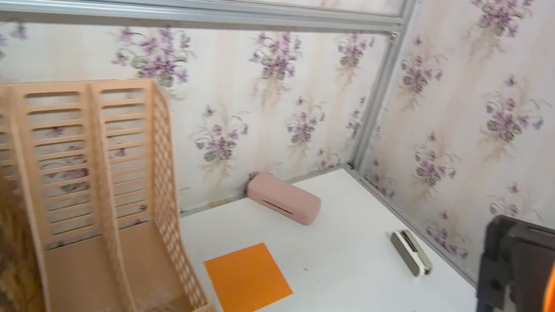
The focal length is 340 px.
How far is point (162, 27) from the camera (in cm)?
53.1
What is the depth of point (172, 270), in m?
0.558
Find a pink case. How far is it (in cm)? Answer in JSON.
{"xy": [283, 200], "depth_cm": 74.7}
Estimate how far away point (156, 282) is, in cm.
54.0
